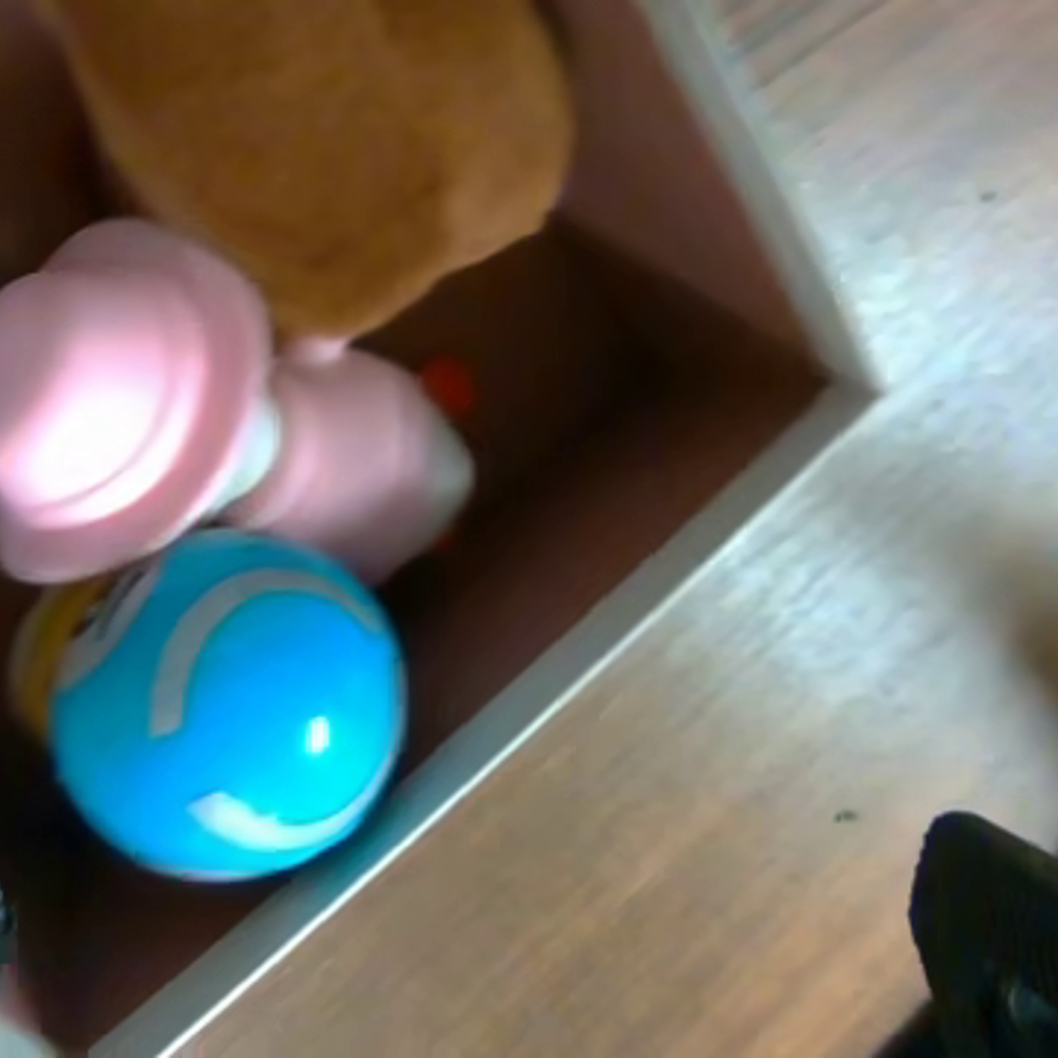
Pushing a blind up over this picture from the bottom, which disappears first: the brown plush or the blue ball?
the blue ball
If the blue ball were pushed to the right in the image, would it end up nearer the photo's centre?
yes
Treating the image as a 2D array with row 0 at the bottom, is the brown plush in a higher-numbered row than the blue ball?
yes
